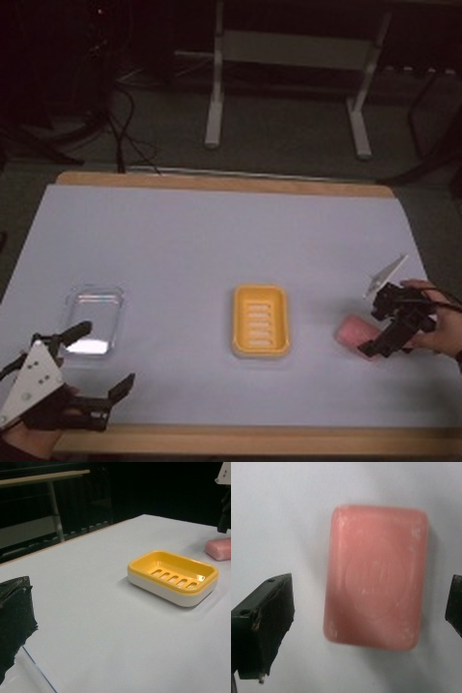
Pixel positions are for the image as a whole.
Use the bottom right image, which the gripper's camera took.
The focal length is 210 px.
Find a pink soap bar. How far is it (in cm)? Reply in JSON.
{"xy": [374, 577], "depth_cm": 11.1}
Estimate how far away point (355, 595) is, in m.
0.11
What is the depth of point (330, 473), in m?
0.14
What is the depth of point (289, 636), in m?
0.15
